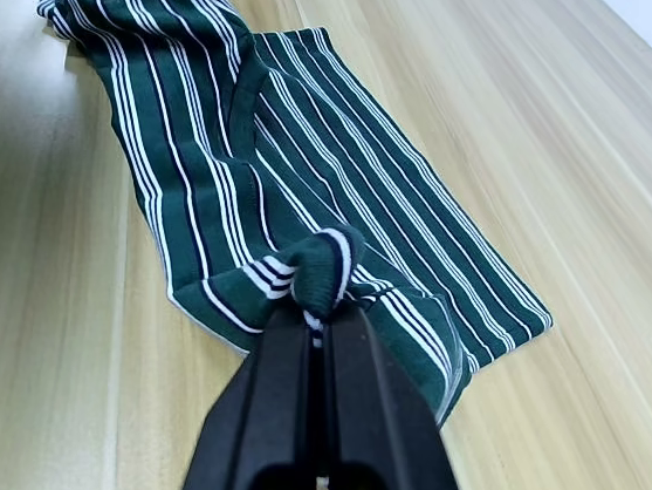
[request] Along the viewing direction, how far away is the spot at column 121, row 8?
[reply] 0.220m.
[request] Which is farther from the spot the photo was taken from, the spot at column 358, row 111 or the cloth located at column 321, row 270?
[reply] The spot at column 358, row 111.
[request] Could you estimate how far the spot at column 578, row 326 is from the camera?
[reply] 0.219m.
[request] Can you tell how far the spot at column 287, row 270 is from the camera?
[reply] 0.091m.
